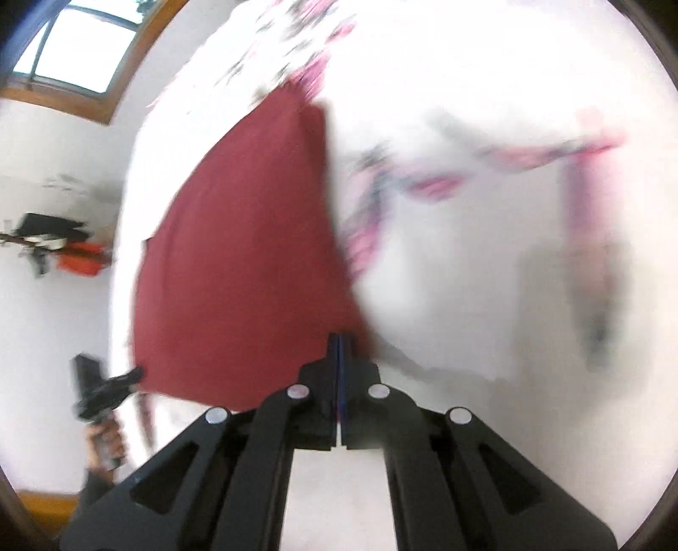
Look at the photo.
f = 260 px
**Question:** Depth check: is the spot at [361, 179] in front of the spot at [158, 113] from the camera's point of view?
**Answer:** Yes

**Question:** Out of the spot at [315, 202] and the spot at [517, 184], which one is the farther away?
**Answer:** I think the spot at [315, 202].

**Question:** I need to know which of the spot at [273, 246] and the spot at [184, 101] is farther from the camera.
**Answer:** The spot at [184, 101].

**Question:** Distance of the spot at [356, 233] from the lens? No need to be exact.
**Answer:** 6 inches.

